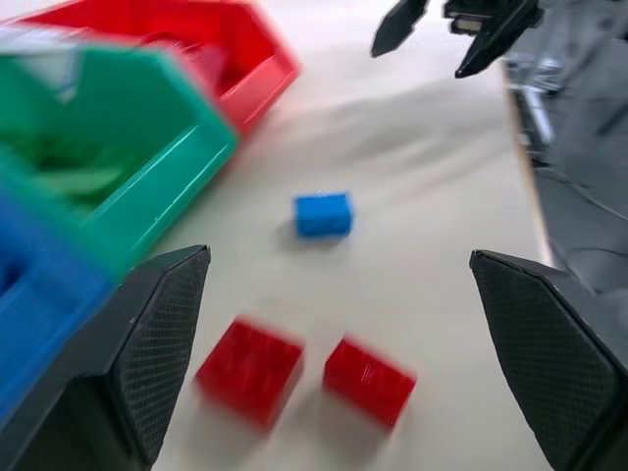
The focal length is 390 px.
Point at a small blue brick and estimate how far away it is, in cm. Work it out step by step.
Position in the image: (324, 215)
Opposite edges: (296, 217), (352, 212)
Size in pixels = sqrt((352 - 296)^2 + (217 - 212)^2) = 56 px
Physical size: about 3.2 cm
Distance = focal length * physical size / size in pixels = 390 * 3.2 / 56 = 22.3 cm
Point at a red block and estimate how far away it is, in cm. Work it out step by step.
Position in the image: (365, 378)
Opposite edges: (328, 359), (405, 403)
Size in pixels = sqrt((405 - 328)^2 + (403 - 359)^2) = 89 px
Physical size: about 3.4 cm
Distance = focal length * physical size / size in pixels = 390 * 3.4 / 89 = 14.9 cm
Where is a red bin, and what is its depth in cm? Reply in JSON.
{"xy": [223, 41], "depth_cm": 33.2}
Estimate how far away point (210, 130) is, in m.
0.243
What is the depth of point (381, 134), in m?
0.310
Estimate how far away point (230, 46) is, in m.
0.332
